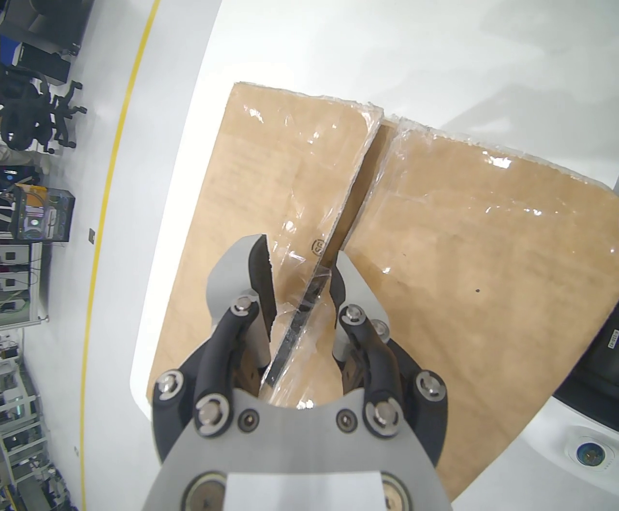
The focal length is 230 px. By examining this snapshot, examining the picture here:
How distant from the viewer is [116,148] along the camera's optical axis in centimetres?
167.0

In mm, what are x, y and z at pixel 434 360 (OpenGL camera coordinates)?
(66, -51, -112)

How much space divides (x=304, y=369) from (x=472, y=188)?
0.434 feet

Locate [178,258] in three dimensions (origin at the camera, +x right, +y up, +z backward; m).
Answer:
(-0.236, -0.001, -0.443)

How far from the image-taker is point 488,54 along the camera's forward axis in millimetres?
217

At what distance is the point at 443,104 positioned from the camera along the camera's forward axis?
0.240 metres

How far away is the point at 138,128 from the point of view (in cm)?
153.9

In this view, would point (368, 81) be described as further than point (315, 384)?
Yes

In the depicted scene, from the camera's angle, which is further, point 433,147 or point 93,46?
point 93,46

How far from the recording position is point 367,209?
4.97 inches

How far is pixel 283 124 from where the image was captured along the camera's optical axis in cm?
14.4

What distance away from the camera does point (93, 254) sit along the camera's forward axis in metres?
1.858

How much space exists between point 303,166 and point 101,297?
7.746ft

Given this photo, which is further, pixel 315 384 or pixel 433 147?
pixel 315 384

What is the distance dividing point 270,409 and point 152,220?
5.674ft

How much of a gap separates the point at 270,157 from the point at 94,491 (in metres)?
4.033

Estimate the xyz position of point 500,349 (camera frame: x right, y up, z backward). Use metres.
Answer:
(0.091, -0.041, -0.099)

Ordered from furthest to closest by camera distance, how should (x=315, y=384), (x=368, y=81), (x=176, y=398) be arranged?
(x=368, y=81), (x=315, y=384), (x=176, y=398)

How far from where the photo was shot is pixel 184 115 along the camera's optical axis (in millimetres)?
1323

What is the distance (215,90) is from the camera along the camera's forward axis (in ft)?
1.274

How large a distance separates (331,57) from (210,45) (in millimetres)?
254

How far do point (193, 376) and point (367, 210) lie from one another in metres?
0.110

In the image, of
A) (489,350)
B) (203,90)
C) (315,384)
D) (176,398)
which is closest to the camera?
(176,398)
